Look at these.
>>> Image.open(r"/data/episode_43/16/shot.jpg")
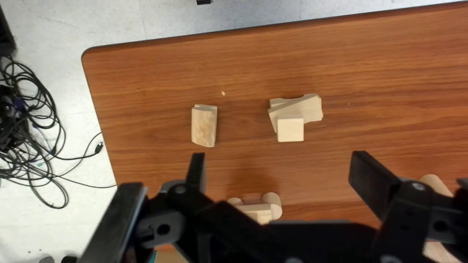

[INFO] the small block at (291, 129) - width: 1.3 in
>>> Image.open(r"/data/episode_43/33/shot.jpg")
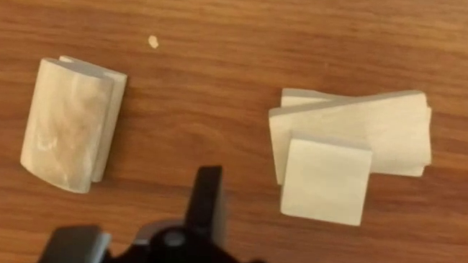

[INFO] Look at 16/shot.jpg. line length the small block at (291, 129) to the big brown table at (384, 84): 5.7 in
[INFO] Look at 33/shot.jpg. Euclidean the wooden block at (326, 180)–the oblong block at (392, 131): 1.4 in
